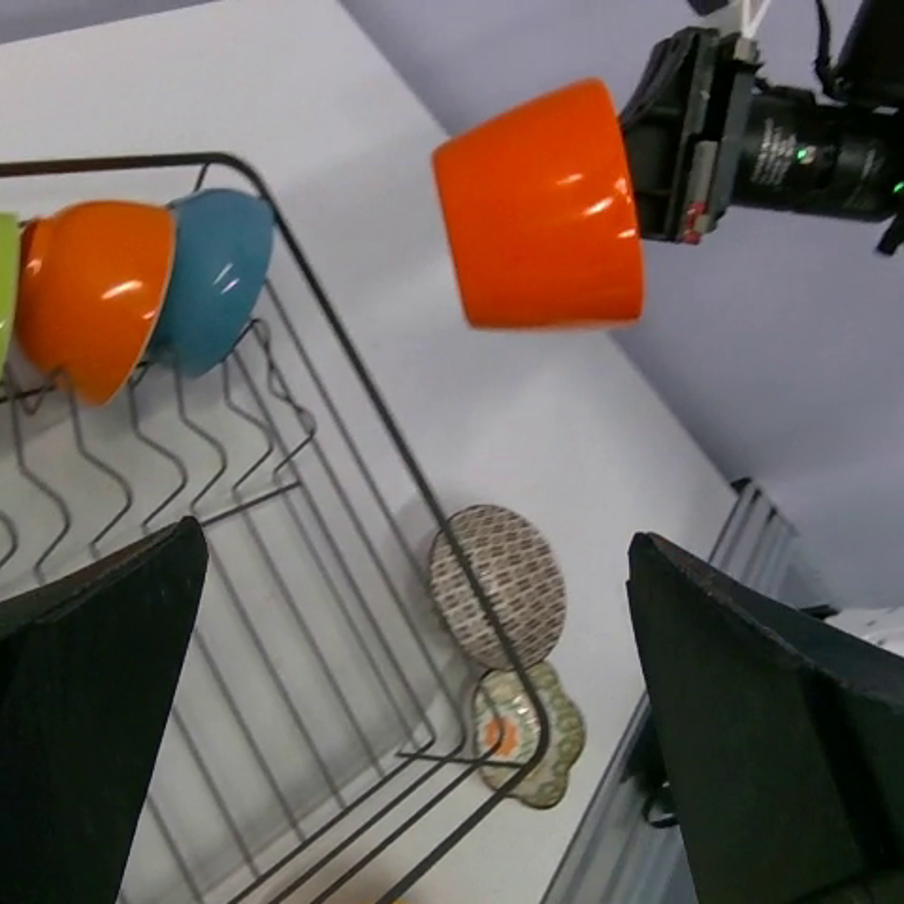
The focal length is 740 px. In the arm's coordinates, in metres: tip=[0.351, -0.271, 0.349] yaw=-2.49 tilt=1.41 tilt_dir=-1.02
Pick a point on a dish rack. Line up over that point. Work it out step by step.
Dish rack: pixel (319, 733)
Spot straight below the gripper: (107, 731)
Gap right in the image ≈ 0.123 m
Gap up in the image ≈ 0.011 m
Image right, in the arm's axes = (cos(yaw), sin(yaw)) = (cos(-2.49), sin(-2.49)) = (-0.795, -0.606)
Image up, in the arm's axes = (-sin(yaw), cos(yaw)) = (0.606, -0.795)
Move = gap right · image right + gap up · image up = 0.123 · (-0.795, -0.606) + 0.011 · (0.606, -0.795) = (-0.091, -0.083) m
Goal = tip + move = (0.351, -0.271) + (-0.091, -0.083) = (0.260, -0.354) m
Length of the move = √((-0.091)² + (-0.083)²) = 0.123 m
Lined up already (within 0.02 m)? 0.123 ≥ 0.02, so no
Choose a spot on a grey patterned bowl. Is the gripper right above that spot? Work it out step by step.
Grey patterned bowl: pixel (515, 565)
Spot straight below the gripper: (107, 731)
Gap right in the image ≈ 0.255 m
Gap up in the image ≈ 0.138 m
Image right, in the arm's axes = (cos(yaw), sin(yaw)) = (cos(-2.49), sin(-2.49)) = (-0.795, -0.606)
Image up, in the arm's axes = (-sin(yaw), cos(yaw)) = (0.606, -0.795)
Move = gap right · image right + gap up · image up = 0.255 · (-0.795, -0.606) + 0.138 · (0.606, -0.795) = (-0.119, -0.264) m
Goal = tip + move = (0.351, -0.271) + (-0.119, -0.264) = (0.232, -0.535) m
Length of the move = √((-0.119)² + (-0.264)²) = 0.290 m
Lined up (within 0.02 m)? 0.290 ≥ 0.02, so no
